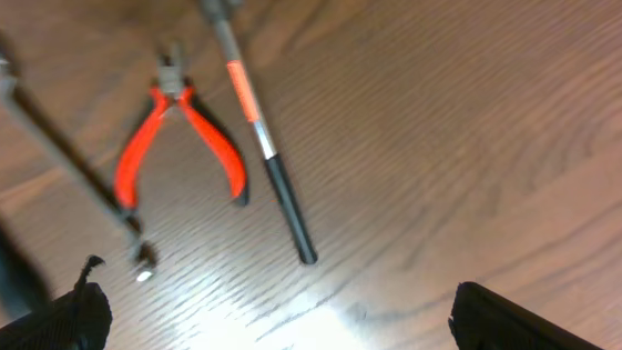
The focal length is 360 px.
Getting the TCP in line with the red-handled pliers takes 6.3 cm left and 2.9 cm up.
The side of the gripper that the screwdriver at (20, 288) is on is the left.
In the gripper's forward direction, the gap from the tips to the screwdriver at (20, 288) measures 9.8 cm.
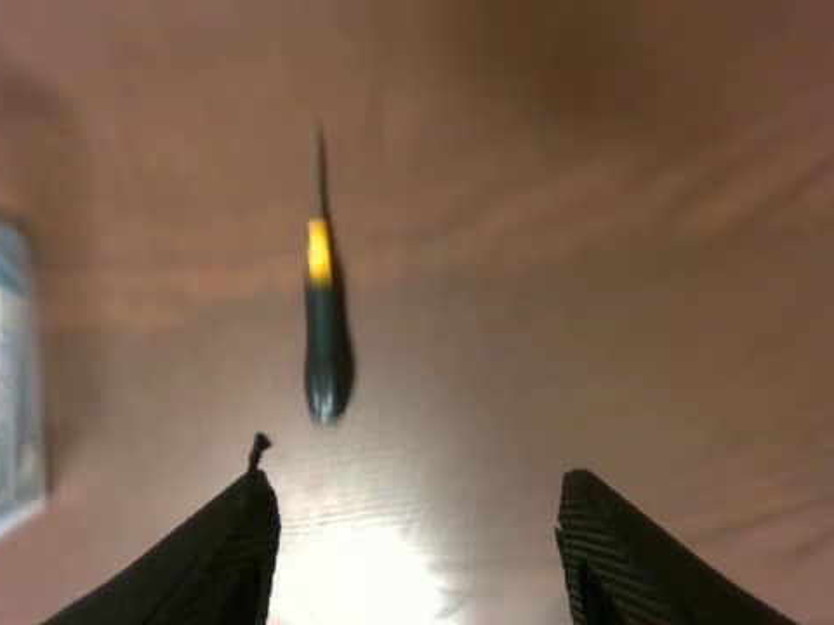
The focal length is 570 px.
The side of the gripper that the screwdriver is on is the left.
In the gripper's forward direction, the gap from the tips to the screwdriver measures 17.2 cm.
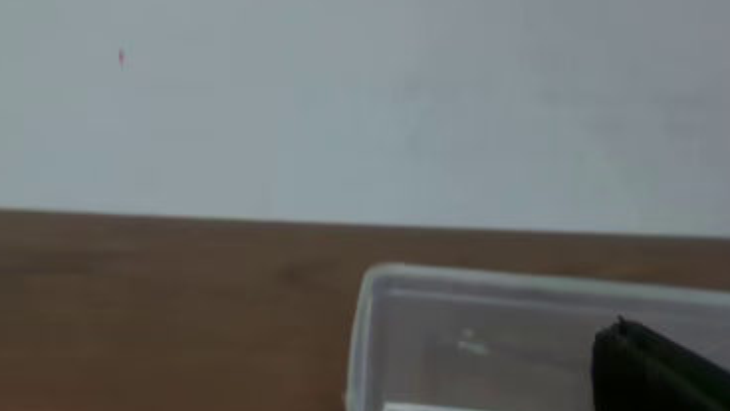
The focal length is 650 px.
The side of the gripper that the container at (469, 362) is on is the right.
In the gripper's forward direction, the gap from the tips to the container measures 22.7 cm.
